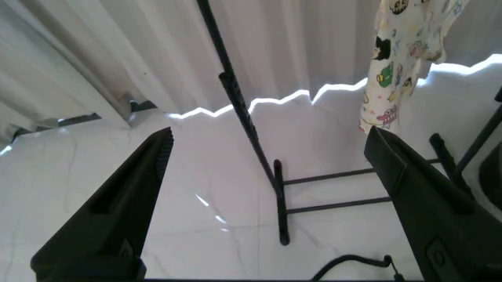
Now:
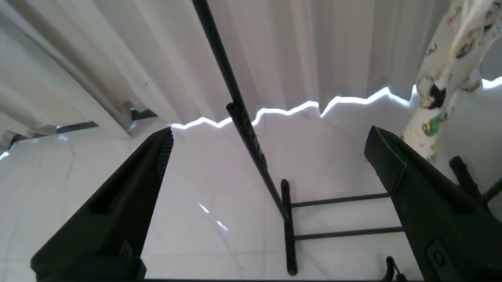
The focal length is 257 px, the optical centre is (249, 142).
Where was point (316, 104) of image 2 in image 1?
[307, 92]
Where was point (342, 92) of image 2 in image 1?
[331, 80]
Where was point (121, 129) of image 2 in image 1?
[122, 120]
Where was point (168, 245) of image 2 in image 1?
[168, 224]
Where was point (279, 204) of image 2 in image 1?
[271, 177]
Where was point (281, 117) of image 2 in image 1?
[275, 106]
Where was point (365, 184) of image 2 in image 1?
[351, 162]
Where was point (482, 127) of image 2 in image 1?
[459, 107]
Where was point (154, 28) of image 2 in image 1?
[153, 20]
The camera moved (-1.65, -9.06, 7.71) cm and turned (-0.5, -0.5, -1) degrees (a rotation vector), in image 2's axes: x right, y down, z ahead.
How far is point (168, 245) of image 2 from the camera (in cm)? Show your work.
Same point in image 1: (168, 224)
Lens distortion: small
Without the rotation = (168, 224) rotated by (0.5, 0.5, 1) degrees = (169, 220)
Parallax in y = 220 - 245 = -25 px
Pixels from centre = 220 - 142 = 78 px
Depth = (focal length * move down - pixels from centre * move ahead) / parallax = (257 * (-9.06) - 78 * 7.71) / (-25) = (-2328.42 - 601.38) / (-25) = -2929.8 / (-25) = 117.2 cm
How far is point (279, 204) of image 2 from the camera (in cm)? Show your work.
Same point in image 1: (271, 177)
Lens distortion: small
Without the rotation = (271, 177) rotated by (0.5, 0.5, 1) degrees = (273, 175)
Parallax in y = 175 - 204 = -29 px
Pixels from centre = 175 - 142 = 33 px
Depth = (focal length * move down - pixels from centre * move ahead) / parallax = (257 * (-9.06) - 33 * 7.71) / (-29) = (-2328.42 - 254.43) / (-29) = -2582.85 / (-29) = 89.1 cm
